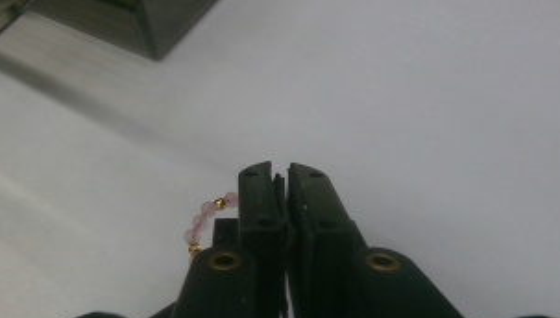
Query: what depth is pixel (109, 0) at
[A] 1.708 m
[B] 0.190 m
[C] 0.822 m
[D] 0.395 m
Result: [B] 0.190 m
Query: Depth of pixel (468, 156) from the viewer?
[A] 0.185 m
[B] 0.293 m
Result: [A] 0.185 m
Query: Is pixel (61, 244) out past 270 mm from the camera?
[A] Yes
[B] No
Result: [B] No
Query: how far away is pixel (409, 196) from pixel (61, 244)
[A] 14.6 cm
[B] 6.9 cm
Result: [A] 14.6 cm
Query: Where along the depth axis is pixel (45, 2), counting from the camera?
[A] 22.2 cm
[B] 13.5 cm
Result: [A] 22.2 cm
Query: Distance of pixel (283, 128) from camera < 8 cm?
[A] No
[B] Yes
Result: [A] No
